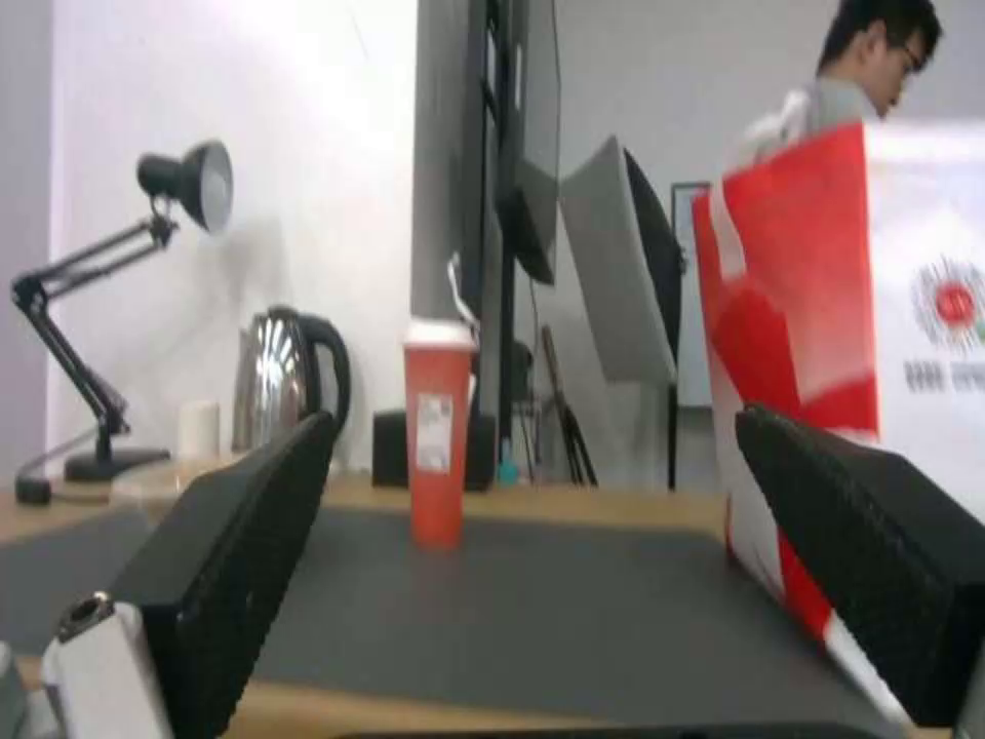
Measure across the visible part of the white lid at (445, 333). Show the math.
Actual span ≈ 7.2 cm
Edge pixels: (408, 331), (472, 336)
Span in the image = √((472 - 408)² + (336 - 331)²) = 64 px
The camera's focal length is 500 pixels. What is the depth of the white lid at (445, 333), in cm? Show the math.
Depth = focal length · actual span / span in the image = 500 · 7.2 / 64 = 56.2 cm
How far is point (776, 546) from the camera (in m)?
0.42
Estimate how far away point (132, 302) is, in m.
1.09
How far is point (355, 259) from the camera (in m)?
1.00
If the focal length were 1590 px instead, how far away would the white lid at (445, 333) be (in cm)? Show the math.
Depth = focal length · actual span / span in the image = 1590 · 7.2 / 64 = 178.9 cm
